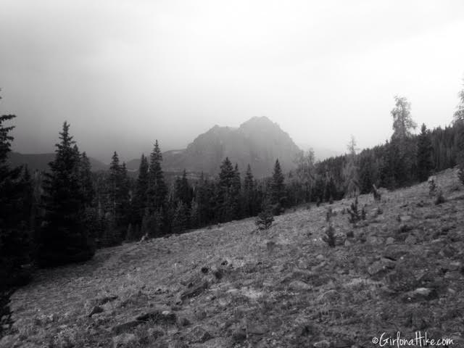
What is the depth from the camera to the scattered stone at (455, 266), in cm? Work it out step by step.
Edge pixels: (448, 265), (463, 267)
Physical size parallel to the image plane: about 40.8 cm
Apparent size = sqrt((463 - 448)^2 + (267 - 265)^2) = 15 px
Focal length: about 280 px
Distance from the camera = focal length * physical size / apparent size = 280 * 40.8 / 15 = 761.6 cm
